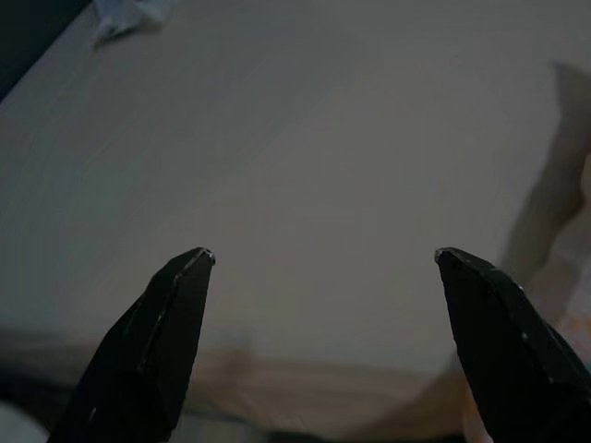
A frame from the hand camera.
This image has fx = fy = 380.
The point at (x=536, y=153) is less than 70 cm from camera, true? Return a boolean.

true

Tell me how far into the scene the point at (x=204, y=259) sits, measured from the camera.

10.8 cm

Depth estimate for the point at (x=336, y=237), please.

41.0 cm

